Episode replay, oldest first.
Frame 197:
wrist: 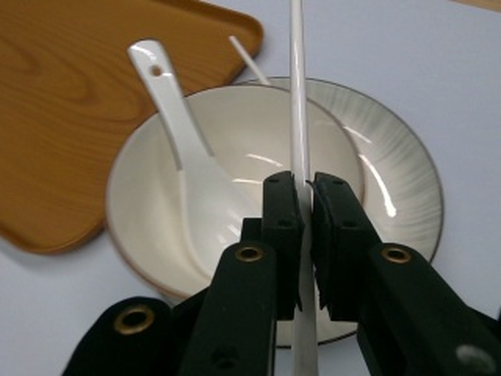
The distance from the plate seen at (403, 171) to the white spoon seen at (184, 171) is 13 centimeters.
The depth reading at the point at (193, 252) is 18 centimeters.
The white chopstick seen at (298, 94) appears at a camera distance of 13 centimeters.
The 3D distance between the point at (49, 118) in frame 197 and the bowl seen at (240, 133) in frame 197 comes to 18 centimeters.
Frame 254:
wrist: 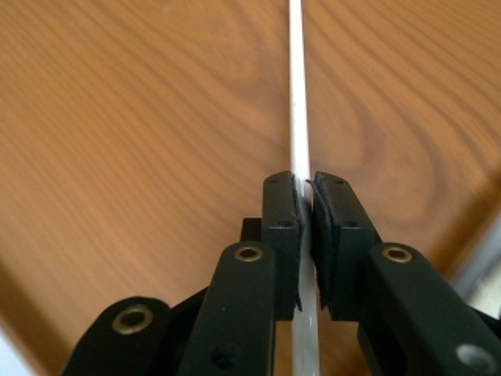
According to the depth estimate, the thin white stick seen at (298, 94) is 14 centimeters from the camera.
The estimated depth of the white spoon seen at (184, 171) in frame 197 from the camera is 18 centimeters.
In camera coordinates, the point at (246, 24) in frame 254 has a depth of 15 centimeters.
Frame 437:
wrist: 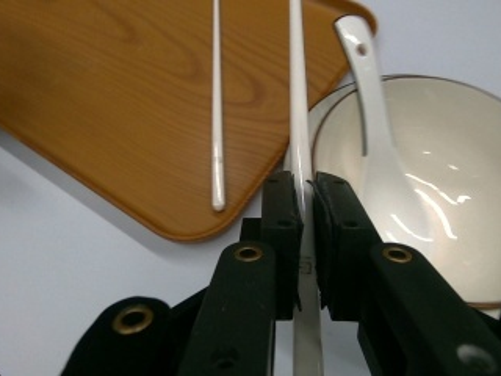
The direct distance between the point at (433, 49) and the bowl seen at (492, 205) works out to 18 centimeters.
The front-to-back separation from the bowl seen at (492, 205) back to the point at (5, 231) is 4 centimeters.
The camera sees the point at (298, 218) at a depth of 8 centimeters.
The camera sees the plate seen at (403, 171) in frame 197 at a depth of 20 centimeters.
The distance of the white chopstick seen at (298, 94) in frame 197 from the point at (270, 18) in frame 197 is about 25 centimeters.
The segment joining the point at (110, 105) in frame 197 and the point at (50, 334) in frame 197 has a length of 17 centimeters.
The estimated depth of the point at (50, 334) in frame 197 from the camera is 20 centimeters.
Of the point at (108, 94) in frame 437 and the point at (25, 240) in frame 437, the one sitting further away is the point at (108, 94) in frame 437.
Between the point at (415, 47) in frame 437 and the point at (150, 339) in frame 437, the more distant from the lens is the point at (415, 47) in frame 437.
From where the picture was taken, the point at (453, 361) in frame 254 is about 4 centimeters away.
